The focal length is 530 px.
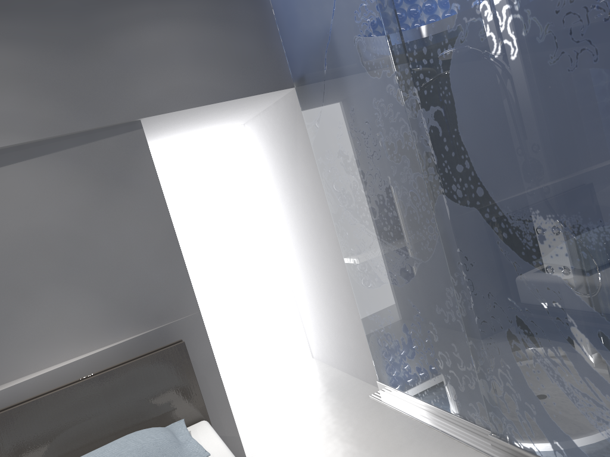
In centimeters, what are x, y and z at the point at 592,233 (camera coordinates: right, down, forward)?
(90, 2, 166)

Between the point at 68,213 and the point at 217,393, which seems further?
the point at 217,393

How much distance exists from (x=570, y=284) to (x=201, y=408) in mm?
1847

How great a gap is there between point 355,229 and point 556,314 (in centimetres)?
135

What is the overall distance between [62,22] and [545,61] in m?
2.30

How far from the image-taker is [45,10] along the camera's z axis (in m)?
2.65

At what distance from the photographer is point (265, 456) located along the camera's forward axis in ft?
9.86

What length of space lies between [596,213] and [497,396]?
1.04m

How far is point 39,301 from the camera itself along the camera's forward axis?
2.63 meters

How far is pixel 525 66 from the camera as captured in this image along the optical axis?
1.70 metres

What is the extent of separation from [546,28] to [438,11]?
0.48 metres

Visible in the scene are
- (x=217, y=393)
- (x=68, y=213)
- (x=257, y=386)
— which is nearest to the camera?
(x=68, y=213)

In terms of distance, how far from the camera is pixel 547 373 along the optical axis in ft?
6.59

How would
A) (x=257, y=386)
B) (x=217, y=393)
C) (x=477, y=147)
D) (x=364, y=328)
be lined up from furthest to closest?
(x=257, y=386) > (x=364, y=328) > (x=217, y=393) > (x=477, y=147)

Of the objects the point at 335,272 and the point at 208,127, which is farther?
the point at 208,127

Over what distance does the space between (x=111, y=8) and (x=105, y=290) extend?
1485 mm

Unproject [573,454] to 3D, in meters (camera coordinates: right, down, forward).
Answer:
(1.02, 0.86, 2.01)

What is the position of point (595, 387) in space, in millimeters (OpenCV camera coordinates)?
(1005, 551, 1828)

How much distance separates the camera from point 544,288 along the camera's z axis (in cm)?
190

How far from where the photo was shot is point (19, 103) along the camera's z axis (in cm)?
258

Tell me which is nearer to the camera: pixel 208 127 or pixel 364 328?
pixel 364 328

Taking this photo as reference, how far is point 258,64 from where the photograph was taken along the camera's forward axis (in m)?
3.13

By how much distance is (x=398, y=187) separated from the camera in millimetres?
2558
